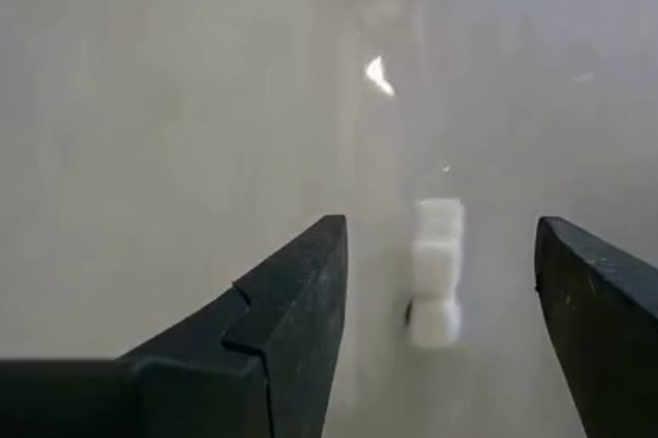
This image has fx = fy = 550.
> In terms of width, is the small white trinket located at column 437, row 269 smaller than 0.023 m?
Yes
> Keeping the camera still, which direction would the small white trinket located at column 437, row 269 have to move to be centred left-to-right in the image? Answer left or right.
left
